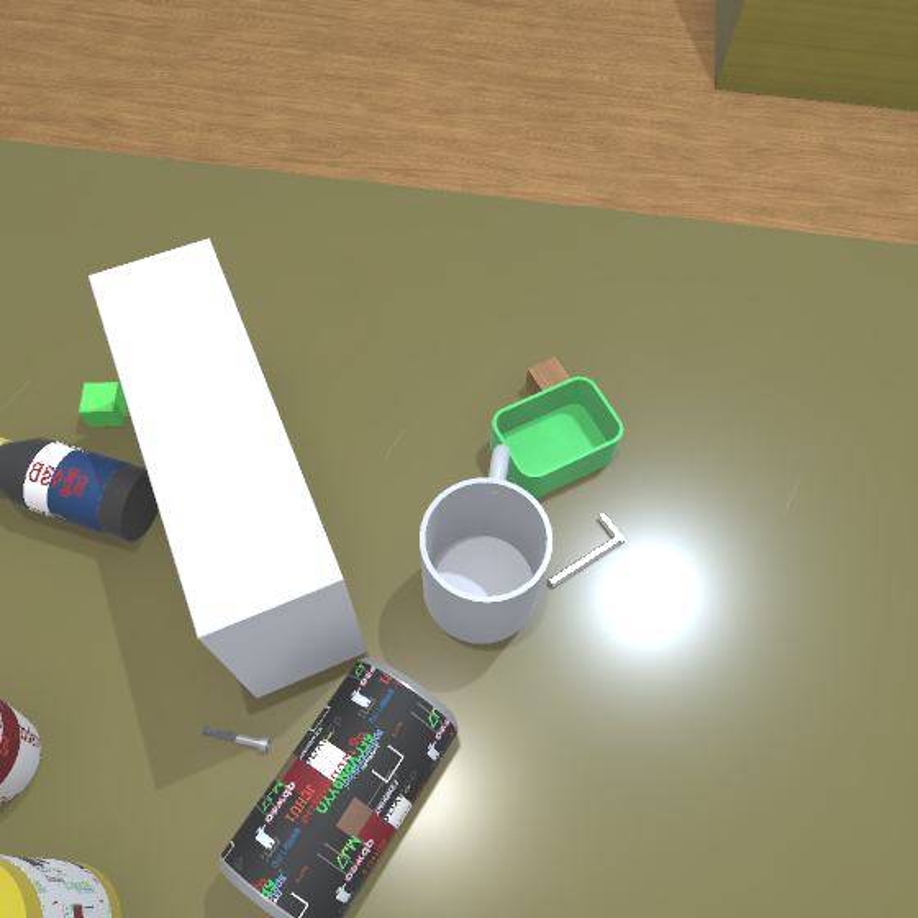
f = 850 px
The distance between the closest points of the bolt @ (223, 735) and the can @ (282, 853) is 26 mm.
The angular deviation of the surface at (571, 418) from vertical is 90 degrees.
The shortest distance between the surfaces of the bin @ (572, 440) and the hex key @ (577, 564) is 29 mm.
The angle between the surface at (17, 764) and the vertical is 6 degrees.
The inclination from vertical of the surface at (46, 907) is 0 degrees.
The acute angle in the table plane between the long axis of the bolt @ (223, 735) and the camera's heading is 79 degrees.
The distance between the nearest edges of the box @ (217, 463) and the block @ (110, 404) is 22 mm.
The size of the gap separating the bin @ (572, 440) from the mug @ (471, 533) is 6 mm.
